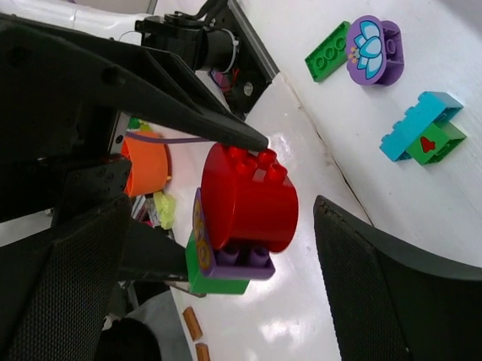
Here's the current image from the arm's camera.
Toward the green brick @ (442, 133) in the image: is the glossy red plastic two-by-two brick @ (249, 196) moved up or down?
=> up
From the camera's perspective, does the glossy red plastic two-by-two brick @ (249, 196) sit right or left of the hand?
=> right
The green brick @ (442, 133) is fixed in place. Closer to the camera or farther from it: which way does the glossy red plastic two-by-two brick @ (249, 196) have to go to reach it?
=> farther
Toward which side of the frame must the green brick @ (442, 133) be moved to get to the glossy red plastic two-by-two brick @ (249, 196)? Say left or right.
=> left
